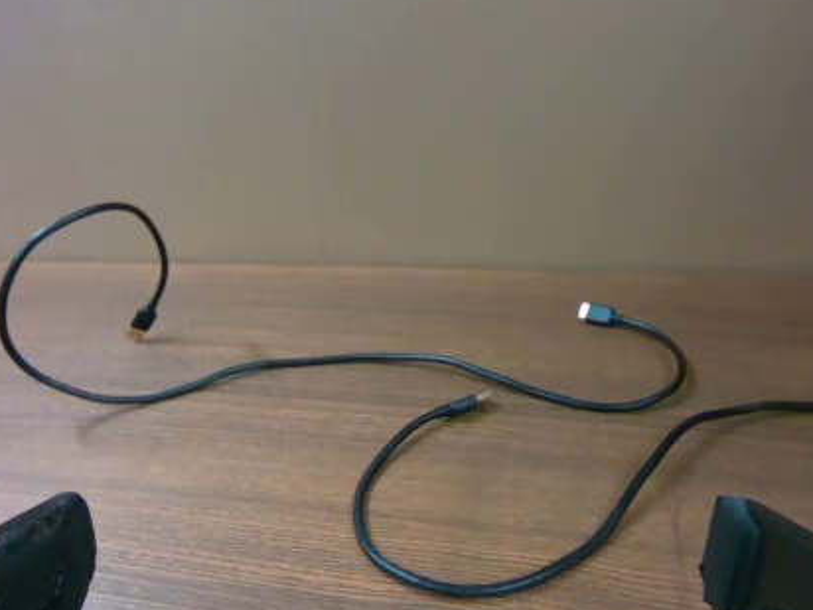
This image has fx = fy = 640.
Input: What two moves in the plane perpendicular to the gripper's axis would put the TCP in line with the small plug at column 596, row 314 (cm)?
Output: right: 14.7, down: 15.9
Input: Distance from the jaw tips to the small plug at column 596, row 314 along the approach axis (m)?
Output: 0.393
